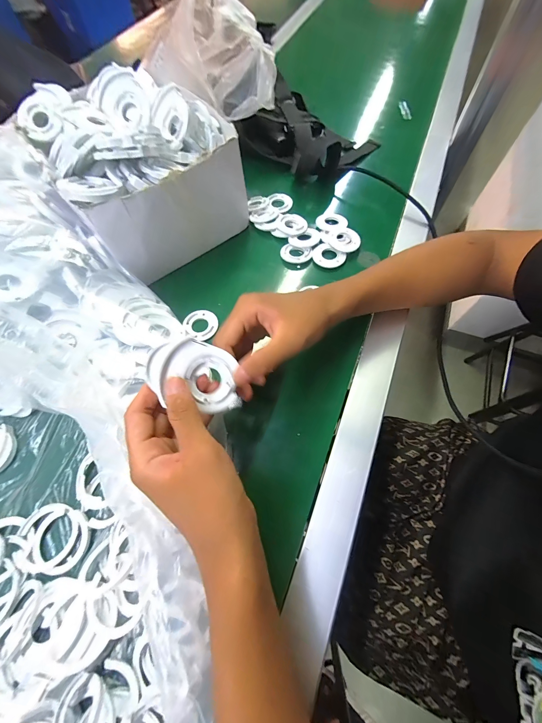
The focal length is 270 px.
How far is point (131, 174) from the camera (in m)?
0.279
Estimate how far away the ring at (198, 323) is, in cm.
33.2
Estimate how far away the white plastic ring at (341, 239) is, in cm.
36.5
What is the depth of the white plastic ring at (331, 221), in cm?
38.2
